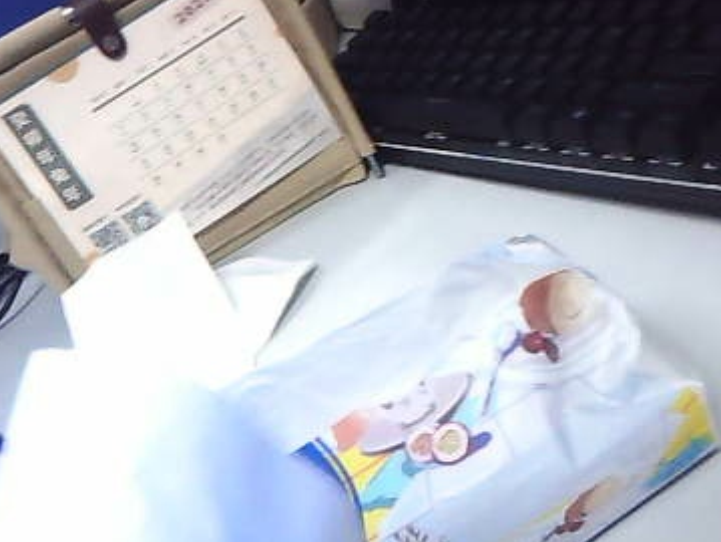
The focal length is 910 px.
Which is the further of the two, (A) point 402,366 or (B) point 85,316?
(B) point 85,316

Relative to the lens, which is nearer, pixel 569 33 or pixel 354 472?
pixel 354 472

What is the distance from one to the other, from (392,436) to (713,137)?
19.1cm

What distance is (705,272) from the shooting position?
363mm

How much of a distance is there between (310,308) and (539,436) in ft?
0.695

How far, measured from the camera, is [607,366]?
28.0cm

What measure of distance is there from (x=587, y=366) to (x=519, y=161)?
181 mm

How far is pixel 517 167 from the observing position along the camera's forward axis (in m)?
0.444

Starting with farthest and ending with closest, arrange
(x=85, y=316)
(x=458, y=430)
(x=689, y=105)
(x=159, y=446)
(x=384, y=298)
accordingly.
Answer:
(x=85, y=316), (x=384, y=298), (x=689, y=105), (x=458, y=430), (x=159, y=446)

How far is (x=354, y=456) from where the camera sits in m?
0.278

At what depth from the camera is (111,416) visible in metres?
0.144

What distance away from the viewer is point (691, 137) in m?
0.375

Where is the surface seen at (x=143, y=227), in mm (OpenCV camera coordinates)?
(-121, -24, 513)

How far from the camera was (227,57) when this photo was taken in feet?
1.652

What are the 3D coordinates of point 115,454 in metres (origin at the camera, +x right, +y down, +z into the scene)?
(-0.038, 0.028, 0.140)

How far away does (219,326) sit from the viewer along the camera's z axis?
46.1 centimetres

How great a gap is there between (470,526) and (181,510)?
13.9cm

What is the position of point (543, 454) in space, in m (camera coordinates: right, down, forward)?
(0.053, 0.054, 0.264)

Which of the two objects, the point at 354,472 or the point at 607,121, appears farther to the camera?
the point at 607,121

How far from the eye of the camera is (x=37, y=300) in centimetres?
58.8

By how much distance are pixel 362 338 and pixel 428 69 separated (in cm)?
27.2

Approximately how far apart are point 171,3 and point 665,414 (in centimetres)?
34.7

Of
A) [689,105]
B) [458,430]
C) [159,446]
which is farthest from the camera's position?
[689,105]
